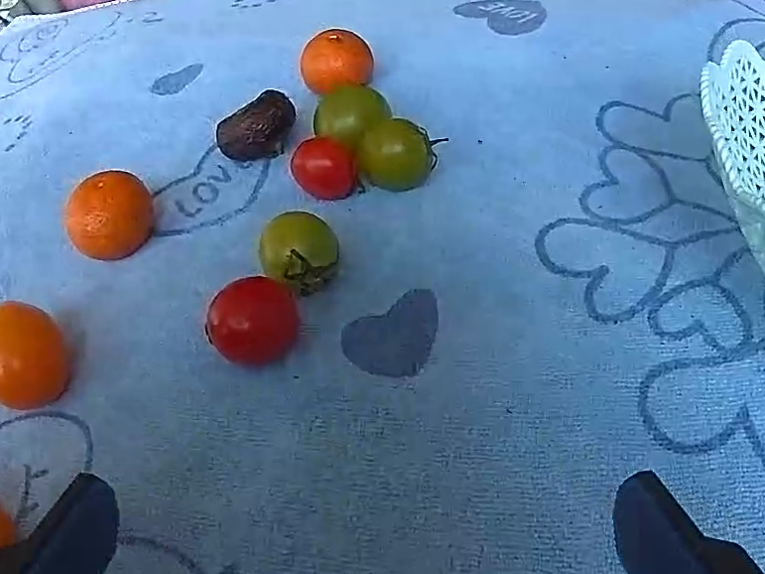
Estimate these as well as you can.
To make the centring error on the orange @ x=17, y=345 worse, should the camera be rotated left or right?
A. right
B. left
A
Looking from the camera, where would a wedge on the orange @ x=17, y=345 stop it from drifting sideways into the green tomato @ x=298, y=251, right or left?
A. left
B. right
B
